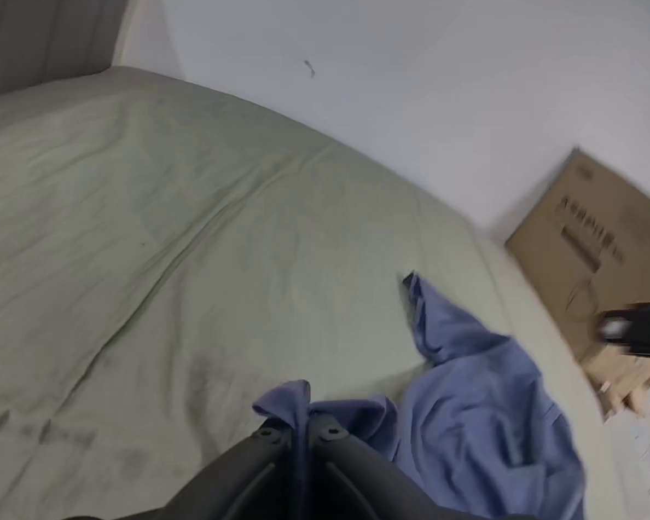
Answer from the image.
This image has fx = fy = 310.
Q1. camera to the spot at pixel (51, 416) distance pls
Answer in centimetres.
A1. 10.9 cm.

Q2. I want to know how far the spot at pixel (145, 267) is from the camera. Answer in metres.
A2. The spot at pixel (145, 267) sits about 0.225 m away.

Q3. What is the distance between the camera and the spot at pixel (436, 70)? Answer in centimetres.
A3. 79.6 cm, roughly.

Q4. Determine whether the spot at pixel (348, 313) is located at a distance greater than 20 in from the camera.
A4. Nope.

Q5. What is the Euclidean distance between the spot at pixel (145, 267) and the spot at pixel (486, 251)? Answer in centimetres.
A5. That's roughly 93.1 cm.

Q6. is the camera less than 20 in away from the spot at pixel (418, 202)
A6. Nope.

